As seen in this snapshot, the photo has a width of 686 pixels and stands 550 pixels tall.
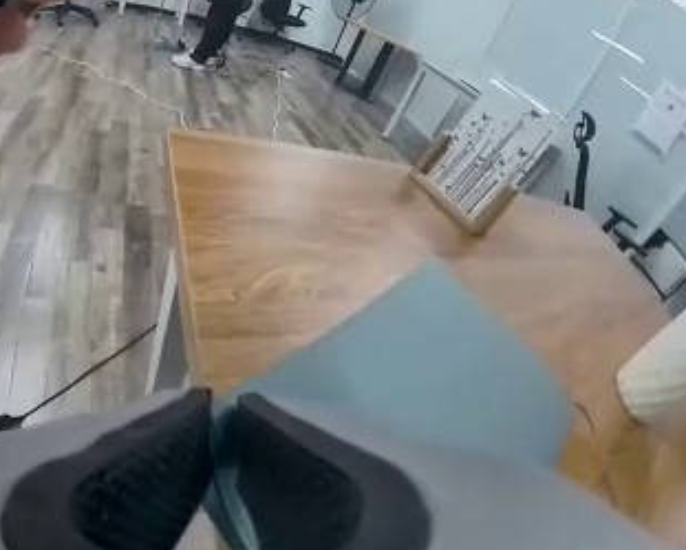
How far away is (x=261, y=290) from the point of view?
0.174 meters

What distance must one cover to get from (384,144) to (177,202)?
3114 millimetres

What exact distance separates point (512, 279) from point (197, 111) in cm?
212.2

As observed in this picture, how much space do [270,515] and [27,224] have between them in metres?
1.271

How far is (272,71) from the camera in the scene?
3.112m

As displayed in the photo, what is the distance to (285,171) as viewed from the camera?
0.268m

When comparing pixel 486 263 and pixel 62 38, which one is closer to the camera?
pixel 486 263

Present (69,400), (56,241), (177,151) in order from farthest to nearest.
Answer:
(56,241)
(69,400)
(177,151)

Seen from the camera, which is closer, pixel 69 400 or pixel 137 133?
pixel 69 400

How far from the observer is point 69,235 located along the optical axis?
867mm

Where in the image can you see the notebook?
(411, 367)

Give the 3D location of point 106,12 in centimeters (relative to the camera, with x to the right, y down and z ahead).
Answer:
(-255.6, -315.3, 249.6)

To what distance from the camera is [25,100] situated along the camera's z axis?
108.2 cm

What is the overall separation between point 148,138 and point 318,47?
13.730 feet

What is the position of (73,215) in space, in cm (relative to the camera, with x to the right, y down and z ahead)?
(-95.6, -19.9, 91.9)

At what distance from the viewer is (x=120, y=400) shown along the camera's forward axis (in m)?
0.720

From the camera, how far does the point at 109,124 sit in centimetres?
131.6

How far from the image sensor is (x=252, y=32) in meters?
3.858
